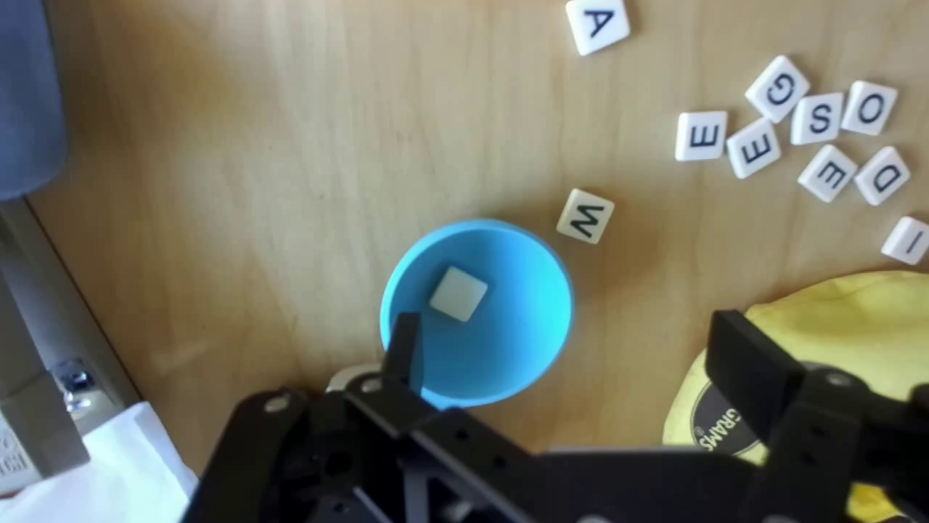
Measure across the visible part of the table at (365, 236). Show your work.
Physical span ≈ 34.4 cm
Opposite edges: (51, 236), (886, 236)
Apparent span = 886 - 51 = 835 px
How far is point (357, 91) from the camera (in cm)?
19.2
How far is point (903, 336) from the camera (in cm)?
21.8
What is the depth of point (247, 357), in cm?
22.4
